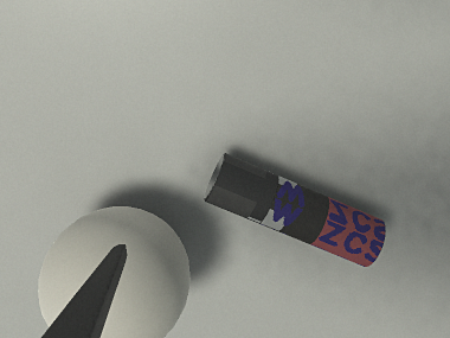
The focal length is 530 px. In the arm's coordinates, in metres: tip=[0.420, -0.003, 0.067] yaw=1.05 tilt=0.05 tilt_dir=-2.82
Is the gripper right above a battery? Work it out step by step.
Battery: pixel (295, 210)
Where the gripper would land: (307, 166)
Offset right in the picture ≈ -0.004 m
Offset up in the picture ≈ -0.006 m
Picture right, in the arm's axes = (cos(yaw), sin(yaw)) = (cos(1.05), sin(1.05)) = (0.498, 0.867)
Picture up, in the arm's axes = (-sin(yaw), cos(yaw)) = (-0.867, 0.498)
Move = offset right * picture right + offset up * picture up = -0.004 * (0.498, 0.867) + (-0.006) * (-0.867, 0.498) = (0.003, -0.006) m
Goal = tip + move = (0.420, -0.003) + (0.003, -0.006) = (0.423, -0.009) m
Distance to move = sqrt(0.003^2 + (-0.006)^2) = 0.007 m
Lined up (within 0.02 m)? 0.007 < 0.02, so yes
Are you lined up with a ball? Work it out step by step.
Ball: pixel (142, 280)
Where the gripper would land: (307, 166)
Offset right in the picture ≈ -0.040 m
Offset up in the picture ≈ -0.014 m
Picture right, in the arm's axes = (cos(yaw), sin(yaw)) = (cos(1.05), sin(1.05)) = (0.498, 0.867)
Picture up, in the arm's axes = (-sin(yaw), cos(yaw)) = (-0.867, 0.498)
Move = offset right * picture right + offset up * picture up = -0.040 * (0.498, 0.867) + (-0.014) * (-0.867, 0.498) = (-0.008, -0.042) m
Goal = tip + move = (0.420, -0.003) + (-0.008, -0.042) = (0.412, -0.045) m
Distance to move = sqrt((-0.008)^2 + (-0.042)^2) = 0.043 m
Lined up (within 0.02 m)? 0.043 >= 0.02, so no
